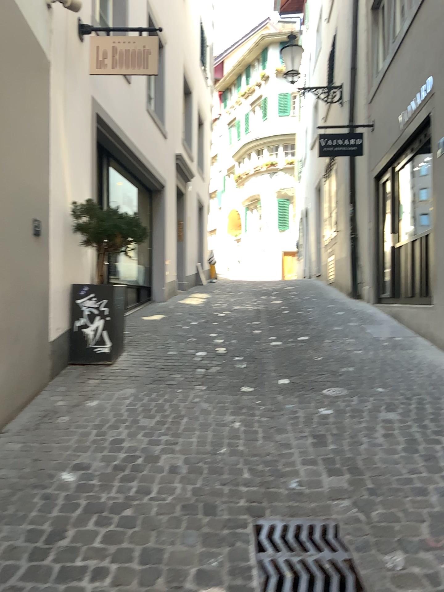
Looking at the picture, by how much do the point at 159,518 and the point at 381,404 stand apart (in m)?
1.97

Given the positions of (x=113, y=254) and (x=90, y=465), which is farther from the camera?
(x=113, y=254)

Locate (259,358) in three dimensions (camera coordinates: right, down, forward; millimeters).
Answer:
(362, 645, 4957)

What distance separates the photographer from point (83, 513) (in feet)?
7.15

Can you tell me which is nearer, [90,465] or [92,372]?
[90,465]

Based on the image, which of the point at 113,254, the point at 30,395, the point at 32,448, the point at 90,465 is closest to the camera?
the point at 90,465

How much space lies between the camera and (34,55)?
365 centimetres

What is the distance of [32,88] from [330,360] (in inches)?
136

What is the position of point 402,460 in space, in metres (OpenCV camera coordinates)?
(0.97, 0.90, 2.67)

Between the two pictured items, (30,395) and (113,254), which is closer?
(30,395)

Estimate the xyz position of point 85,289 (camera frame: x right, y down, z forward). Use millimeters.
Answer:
(-1300, -49, 4668)

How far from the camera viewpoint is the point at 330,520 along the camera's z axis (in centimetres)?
216

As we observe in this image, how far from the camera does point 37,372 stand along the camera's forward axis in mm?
3771

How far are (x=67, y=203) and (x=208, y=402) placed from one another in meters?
2.37

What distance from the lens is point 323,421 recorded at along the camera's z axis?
328 centimetres

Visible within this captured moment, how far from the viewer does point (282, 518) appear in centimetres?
218

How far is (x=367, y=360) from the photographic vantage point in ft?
15.4

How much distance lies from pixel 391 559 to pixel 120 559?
3.40 ft

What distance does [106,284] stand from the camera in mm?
4723

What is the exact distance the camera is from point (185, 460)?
270 cm

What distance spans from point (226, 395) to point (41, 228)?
6.42 ft

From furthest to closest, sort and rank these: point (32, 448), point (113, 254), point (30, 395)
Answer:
point (113, 254)
point (30, 395)
point (32, 448)

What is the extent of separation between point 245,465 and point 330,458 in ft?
1.58
